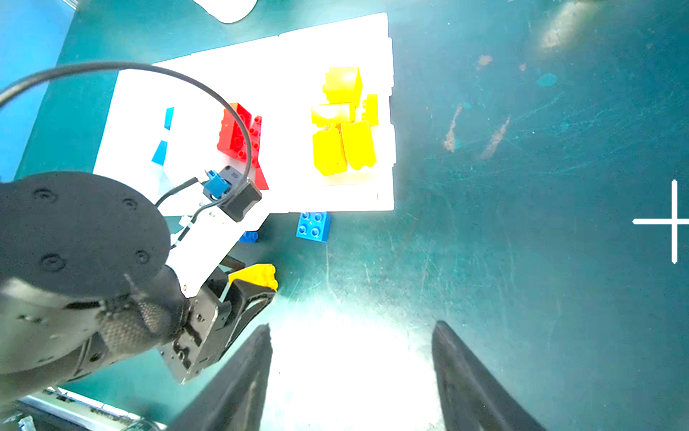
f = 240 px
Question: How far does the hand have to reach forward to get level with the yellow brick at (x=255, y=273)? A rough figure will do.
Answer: Roughly 13 centimetres.

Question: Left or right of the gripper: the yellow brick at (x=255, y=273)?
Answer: My answer: left.

